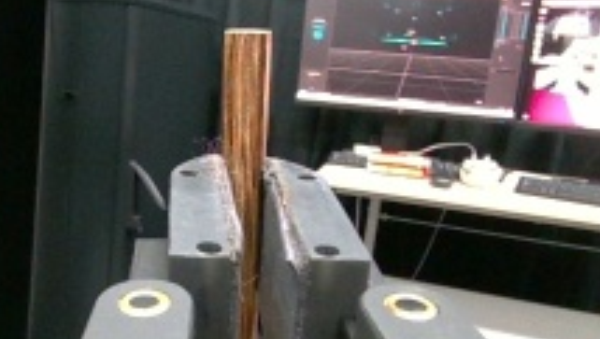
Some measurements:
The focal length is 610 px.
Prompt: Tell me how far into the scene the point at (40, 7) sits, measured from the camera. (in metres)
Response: 1.31 metres, roughly.

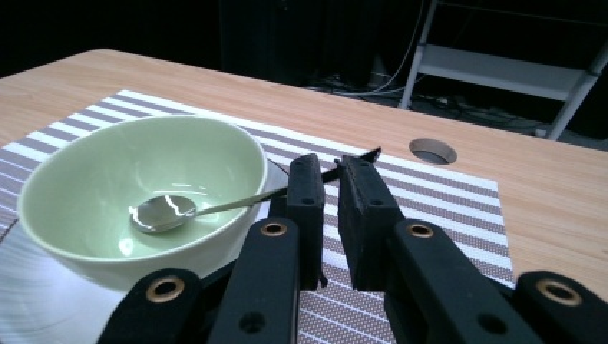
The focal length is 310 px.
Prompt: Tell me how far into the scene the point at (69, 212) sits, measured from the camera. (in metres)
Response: 0.17 metres, roughly.

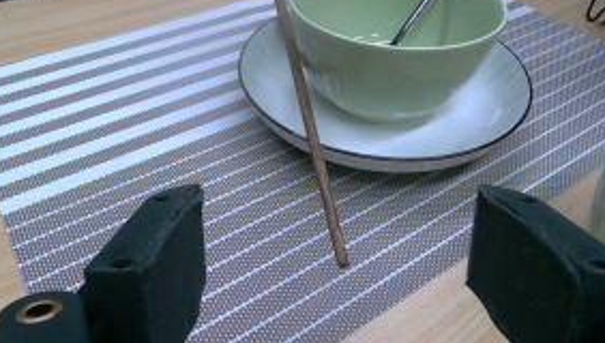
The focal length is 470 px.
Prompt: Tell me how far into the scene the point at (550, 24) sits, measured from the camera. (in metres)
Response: 0.49 metres, roughly.

